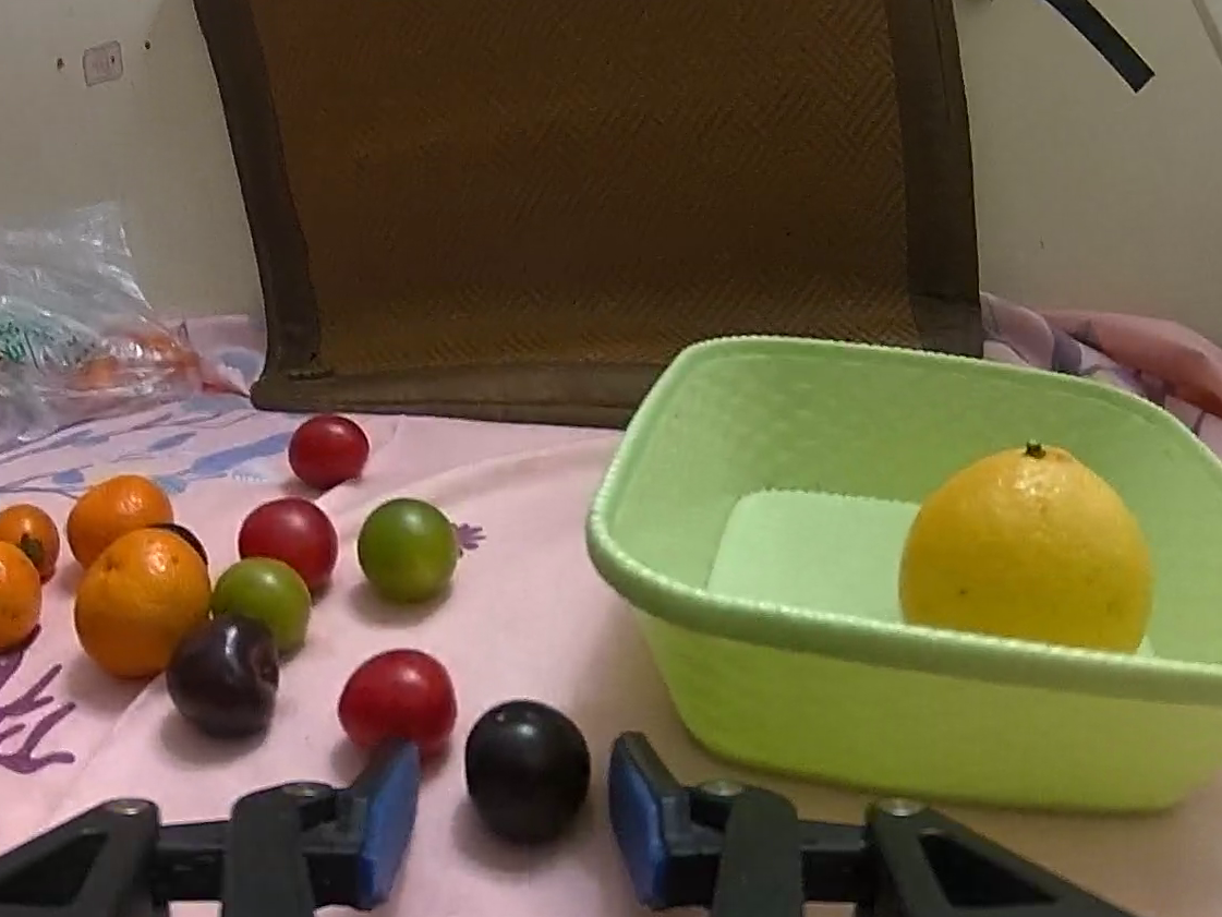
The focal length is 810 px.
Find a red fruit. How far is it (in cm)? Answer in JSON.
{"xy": [289, 529], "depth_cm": 23.2}
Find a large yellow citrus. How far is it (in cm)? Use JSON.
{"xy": [1028, 549], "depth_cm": 14.3}
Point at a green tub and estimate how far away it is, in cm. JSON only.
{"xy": [767, 480], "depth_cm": 27.1}
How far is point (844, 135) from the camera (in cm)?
32.0
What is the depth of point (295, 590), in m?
0.21
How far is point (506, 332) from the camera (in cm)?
40.9
